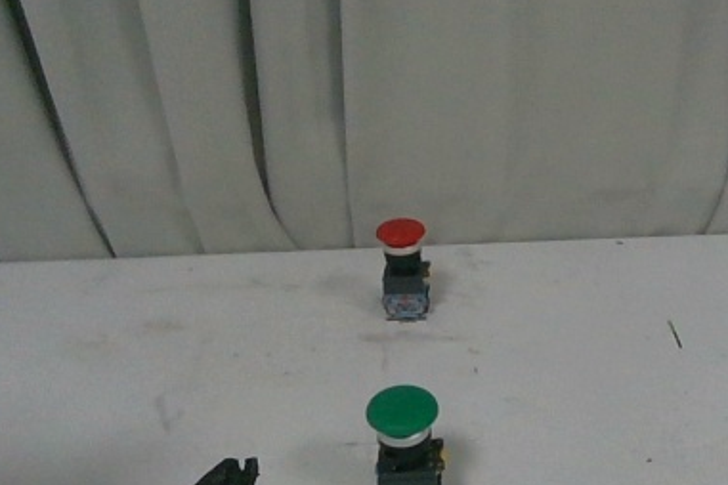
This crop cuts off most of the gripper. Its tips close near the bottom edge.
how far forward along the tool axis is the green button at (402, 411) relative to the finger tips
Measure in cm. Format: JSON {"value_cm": 24.0}
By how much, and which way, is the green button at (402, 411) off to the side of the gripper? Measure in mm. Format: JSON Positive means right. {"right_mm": -45}
